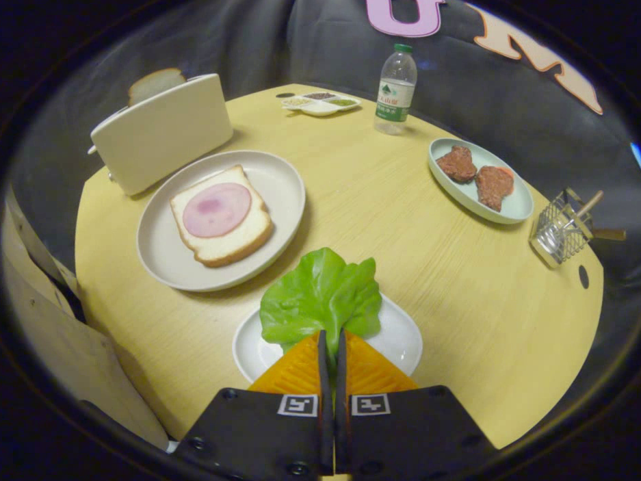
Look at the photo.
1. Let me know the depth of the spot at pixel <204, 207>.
approximately 0.230 m
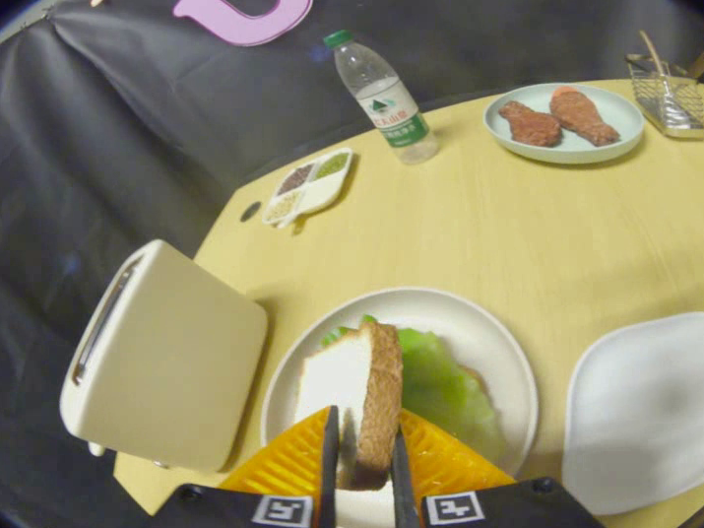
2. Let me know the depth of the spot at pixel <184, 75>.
approximately 0.556 m
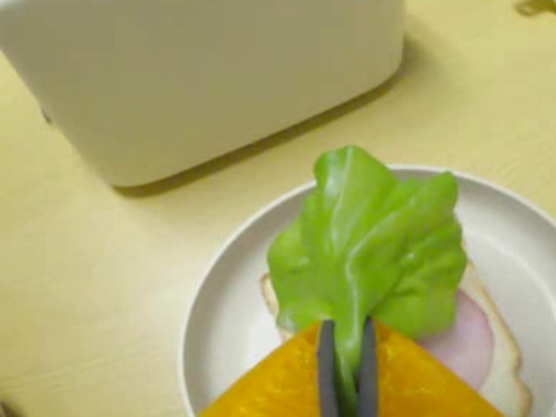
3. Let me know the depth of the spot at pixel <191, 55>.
approximately 0.204 m
